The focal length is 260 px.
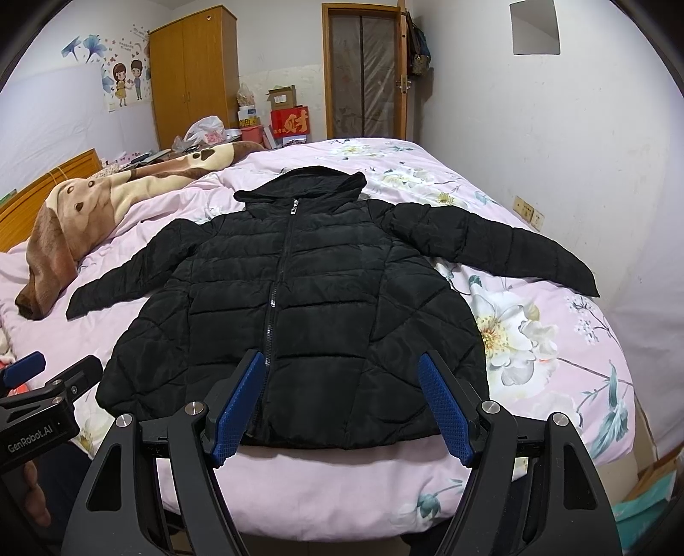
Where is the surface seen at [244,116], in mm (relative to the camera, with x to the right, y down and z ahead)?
(-972, -1733, 2106)

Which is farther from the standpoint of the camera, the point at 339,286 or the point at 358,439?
the point at 339,286

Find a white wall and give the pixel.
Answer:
[599,149]

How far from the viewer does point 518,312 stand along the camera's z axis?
305 mm

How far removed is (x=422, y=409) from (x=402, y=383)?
35 millimetres

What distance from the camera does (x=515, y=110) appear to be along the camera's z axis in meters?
0.940

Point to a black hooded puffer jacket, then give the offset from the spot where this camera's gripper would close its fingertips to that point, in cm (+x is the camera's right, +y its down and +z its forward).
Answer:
[295, 300], offset (-6.1, -2.0, 21.4)

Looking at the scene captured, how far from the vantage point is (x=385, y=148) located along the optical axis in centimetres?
103.2

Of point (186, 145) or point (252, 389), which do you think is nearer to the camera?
point (252, 389)

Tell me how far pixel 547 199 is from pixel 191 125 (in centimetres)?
279.7

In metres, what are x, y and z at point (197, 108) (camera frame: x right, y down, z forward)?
(-1.319, -1.647, 1.727)

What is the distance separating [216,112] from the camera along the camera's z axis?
5.910ft

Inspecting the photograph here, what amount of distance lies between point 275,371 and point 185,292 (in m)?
0.228

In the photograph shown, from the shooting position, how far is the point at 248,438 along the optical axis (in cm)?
21.5

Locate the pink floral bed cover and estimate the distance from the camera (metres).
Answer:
(534, 324), 0.286 metres

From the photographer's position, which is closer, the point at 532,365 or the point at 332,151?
the point at 532,365

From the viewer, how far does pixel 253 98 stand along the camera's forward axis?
83.43 inches

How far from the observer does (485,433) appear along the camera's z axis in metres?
0.063

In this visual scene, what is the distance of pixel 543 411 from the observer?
7.55 inches

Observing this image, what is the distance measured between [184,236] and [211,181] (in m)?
0.535
